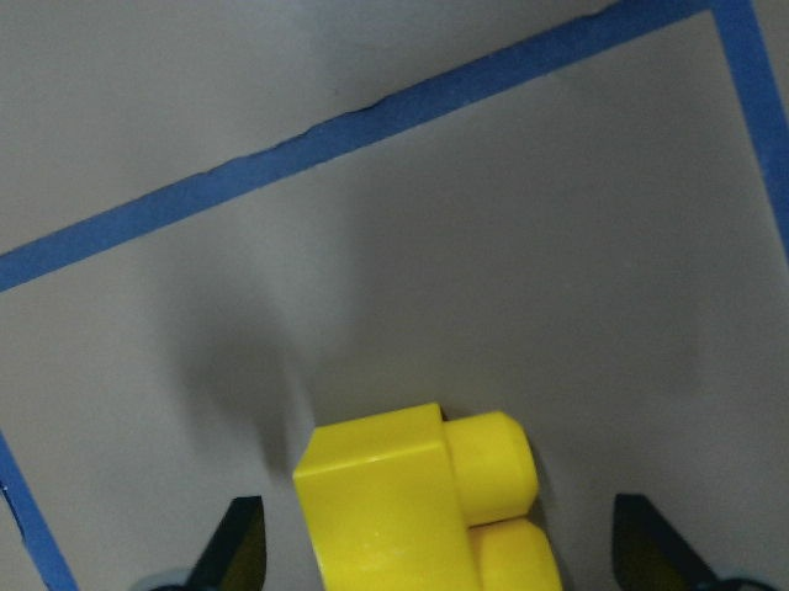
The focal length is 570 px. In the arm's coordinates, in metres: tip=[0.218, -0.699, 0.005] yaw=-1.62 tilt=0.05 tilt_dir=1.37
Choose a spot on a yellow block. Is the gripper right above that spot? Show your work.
Yellow block: at (395, 505)
Spot straight below the gripper: (442, 502)
Gap right in the image ≈ -0.012 m
Gap up in the image ≈ 0.010 m
Image right, in the arm's axes = (cos(yaw), sin(yaw)) = (cos(-1.62), sin(-1.62)) = (-0.049, -0.999)
Image up, in the arm's axes = (-sin(yaw), cos(yaw)) = (0.999, -0.049)
Move = gap right × image right + gap up × image up = -0.012 × (-0.049, -0.999) + 0.010 × (0.999, -0.049) = (0.011, 0.011) m
Target = tip + move = (0.218, -0.699) + (0.011, 0.011) = (0.229, -0.688) m
Distance to move = √(0.011² + 0.011²) = 0.016 m
Lined up (within 0.02 m)? 0.016 < 0.02, so yes
